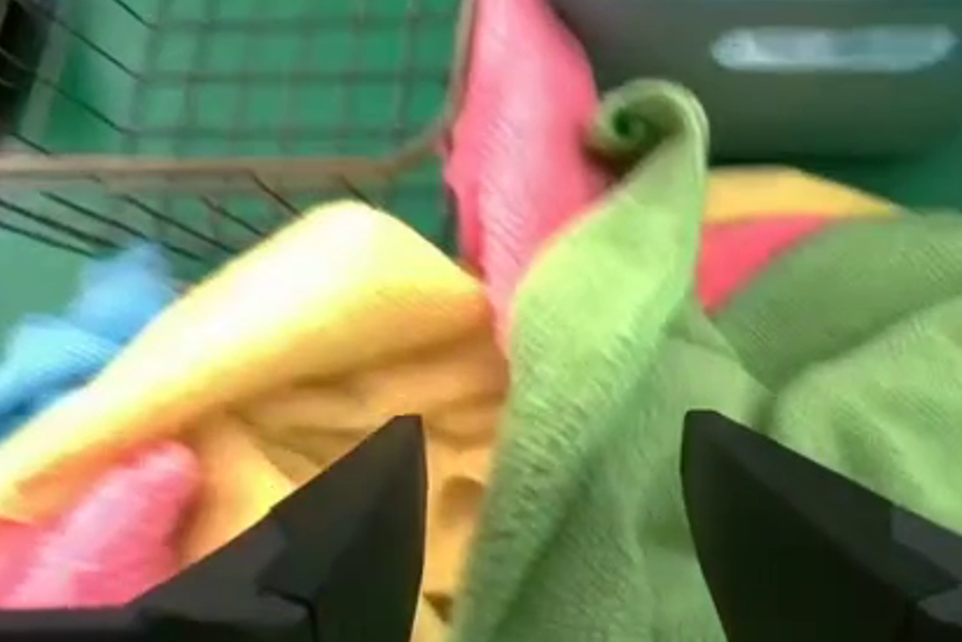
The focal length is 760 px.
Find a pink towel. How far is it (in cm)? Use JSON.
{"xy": [521, 176], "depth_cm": 17.8}
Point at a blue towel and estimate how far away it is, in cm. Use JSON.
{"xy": [61, 346], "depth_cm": 23.7}
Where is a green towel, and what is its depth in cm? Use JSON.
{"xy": [907, 351], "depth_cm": 20.0}
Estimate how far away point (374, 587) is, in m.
0.074
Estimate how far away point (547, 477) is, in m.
0.117
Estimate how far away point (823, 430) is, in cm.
17.8
